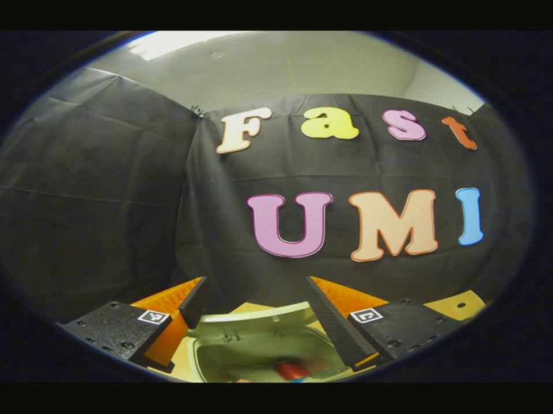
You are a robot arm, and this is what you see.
In the real scene, the spot at pixel column 250, row 288 and the spot at pixel column 256, row 154 are separated by twenty-six inches, point to point.
In the real scene, the spot at pixel column 237, row 107 and the spot at pixel column 377, row 106 are separated by thirty inches, point to point.
In the real scene, the spot at pixel column 163, row 253 and the spot at pixel column 177, row 324 are separated by twenty-eight inches, point to point.
The picture puts the spot at pixel column 250, row 288 at a depth of twenty-eight inches.
In this image, the depth of the spot at pixel column 228, row 213 is roughly twenty-nine inches.
